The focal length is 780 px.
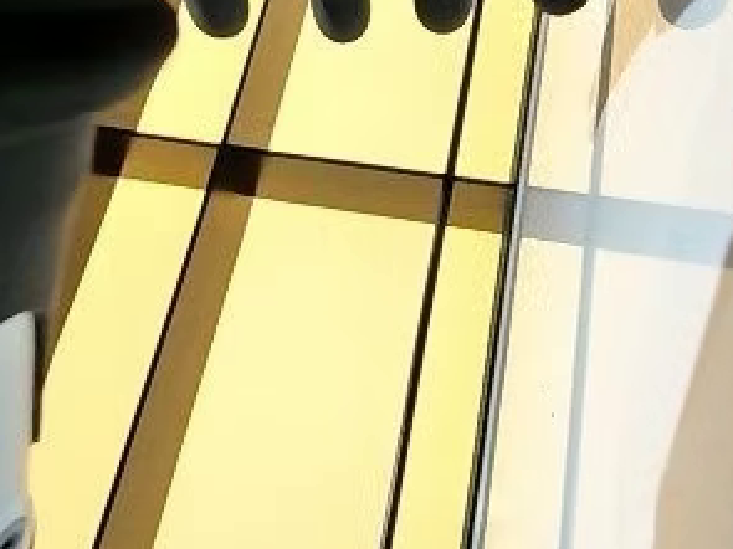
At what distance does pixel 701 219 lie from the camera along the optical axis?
0.083 meters

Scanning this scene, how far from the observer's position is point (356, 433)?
26.39 inches

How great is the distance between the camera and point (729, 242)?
0.073 meters

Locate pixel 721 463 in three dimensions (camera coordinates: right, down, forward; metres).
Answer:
(0.030, 0.016, 0.069)

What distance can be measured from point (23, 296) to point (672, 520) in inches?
2.59

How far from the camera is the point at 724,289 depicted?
0.240 feet

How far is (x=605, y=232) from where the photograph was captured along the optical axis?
15.1 centimetres

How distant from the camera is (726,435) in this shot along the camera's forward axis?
2.69 inches

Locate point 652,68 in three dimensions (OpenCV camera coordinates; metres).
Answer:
(0.047, -0.034, 0.129)

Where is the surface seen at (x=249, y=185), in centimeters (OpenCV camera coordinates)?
(-11.0, -8.5, 73.1)

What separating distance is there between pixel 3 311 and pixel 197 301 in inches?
25.69

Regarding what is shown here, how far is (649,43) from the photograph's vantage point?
0.134 meters

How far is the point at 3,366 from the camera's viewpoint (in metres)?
0.067

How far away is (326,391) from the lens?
2.233 ft
